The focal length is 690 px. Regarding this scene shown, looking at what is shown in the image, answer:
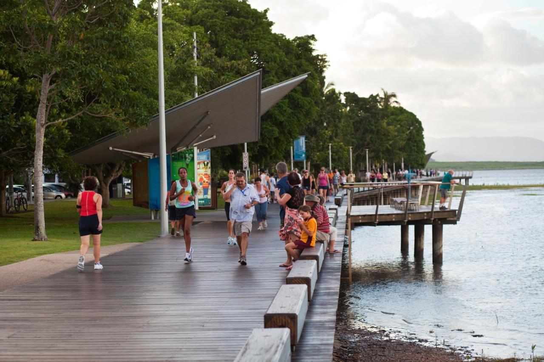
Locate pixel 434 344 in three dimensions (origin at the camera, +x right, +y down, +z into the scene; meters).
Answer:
(3.14, 3.16, 13.31)

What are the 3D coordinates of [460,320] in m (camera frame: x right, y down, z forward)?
(4.38, 3.24, 16.05)

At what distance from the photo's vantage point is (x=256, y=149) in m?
44.7

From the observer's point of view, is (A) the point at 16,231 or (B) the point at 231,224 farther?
(A) the point at 16,231

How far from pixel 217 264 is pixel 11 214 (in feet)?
78.3

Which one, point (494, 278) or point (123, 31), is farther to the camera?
point (494, 278)

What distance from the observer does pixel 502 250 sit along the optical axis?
30078 mm

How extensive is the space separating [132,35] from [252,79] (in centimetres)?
717

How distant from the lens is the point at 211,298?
9148 mm

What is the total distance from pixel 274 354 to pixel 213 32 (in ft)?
136

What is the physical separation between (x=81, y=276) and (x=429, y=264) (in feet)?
59.5

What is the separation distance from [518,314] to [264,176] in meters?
15.0

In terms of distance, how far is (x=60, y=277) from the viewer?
11430 millimetres

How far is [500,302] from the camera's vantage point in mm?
18250

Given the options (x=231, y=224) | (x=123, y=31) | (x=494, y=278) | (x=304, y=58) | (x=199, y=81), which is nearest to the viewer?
(x=231, y=224)

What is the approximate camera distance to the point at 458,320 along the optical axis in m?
16.0

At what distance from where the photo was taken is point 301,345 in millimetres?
7020

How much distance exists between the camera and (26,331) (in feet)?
24.4

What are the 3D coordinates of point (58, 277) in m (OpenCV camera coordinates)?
(-3.54, 1.60, 11.45)

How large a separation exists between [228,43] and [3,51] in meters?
25.9

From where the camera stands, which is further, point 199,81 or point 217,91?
point 199,81

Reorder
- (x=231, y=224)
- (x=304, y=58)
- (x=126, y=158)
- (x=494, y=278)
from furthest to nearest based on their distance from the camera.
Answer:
(x=304, y=58)
(x=126, y=158)
(x=494, y=278)
(x=231, y=224)

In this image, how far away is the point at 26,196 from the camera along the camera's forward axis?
48.0 meters
